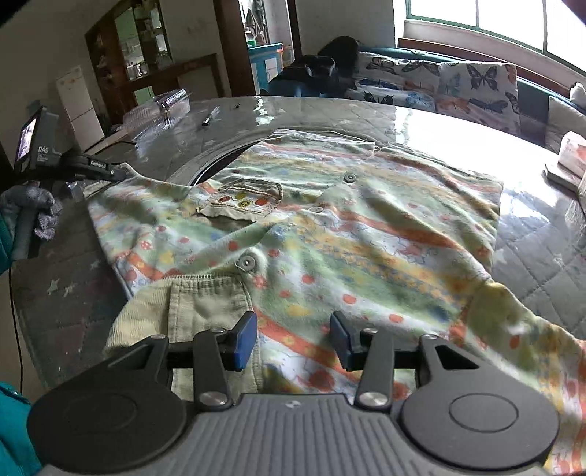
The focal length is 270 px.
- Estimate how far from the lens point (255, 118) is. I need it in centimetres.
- It's about 48.7 centimetres away.
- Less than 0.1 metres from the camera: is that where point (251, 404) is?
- yes
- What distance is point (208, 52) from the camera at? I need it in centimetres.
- Close to 211.1 centimetres.
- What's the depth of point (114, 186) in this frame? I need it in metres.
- Its depth is about 0.359 metres.
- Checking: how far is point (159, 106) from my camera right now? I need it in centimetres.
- Its depth is about 48.3 centimetres.
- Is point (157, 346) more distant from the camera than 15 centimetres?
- no
